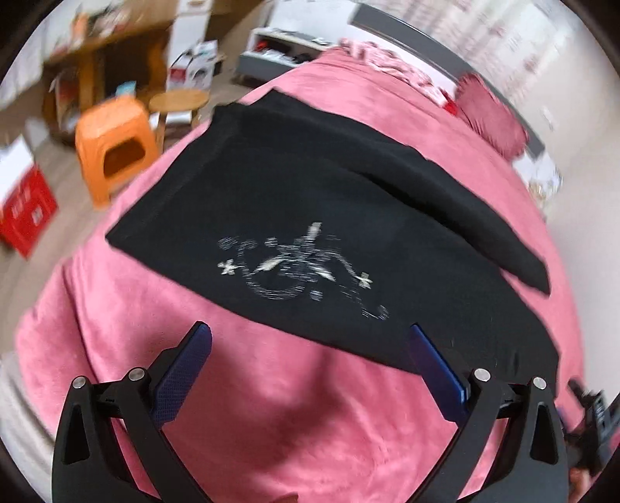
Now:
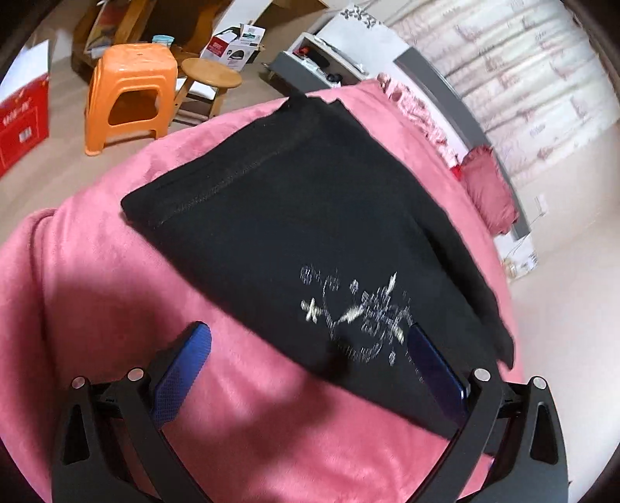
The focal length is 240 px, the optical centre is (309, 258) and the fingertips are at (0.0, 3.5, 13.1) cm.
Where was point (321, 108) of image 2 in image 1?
[237, 112]
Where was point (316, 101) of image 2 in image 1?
[231, 107]
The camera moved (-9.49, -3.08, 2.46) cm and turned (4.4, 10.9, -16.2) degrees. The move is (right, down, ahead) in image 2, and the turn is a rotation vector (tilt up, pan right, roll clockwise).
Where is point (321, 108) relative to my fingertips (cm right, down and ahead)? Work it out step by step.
Same point in image 1: (237, 112)
Lens distortion: too large to triangulate
Depth ≈ 21.6 cm
Right of the camera ≈ 1.2 cm
Down from the camera ≈ -15.8 cm
Offset = (right, down, depth) - fingertips = (1.2, -15.8, 21.6) - (0.0, 3.5, 13.1) = (1.2, -19.3, 8.5) cm
Between the fingers? no
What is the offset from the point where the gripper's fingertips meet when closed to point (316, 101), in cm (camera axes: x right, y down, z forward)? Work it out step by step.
Same point in image 1: (231, 107)
Lens distortion: too large to triangulate
Depth ≈ 21.6 cm
Right of the camera ≈ 0.6 cm
Down from the camera ≈ -16.9 cm
Offset = (right, down, depth) - fingertips = (0.6, -16.9, 21.6) - (0.0, 3.5, 13.1) = (0.6, -20.4, 8.5) cm
Between the fingers? no
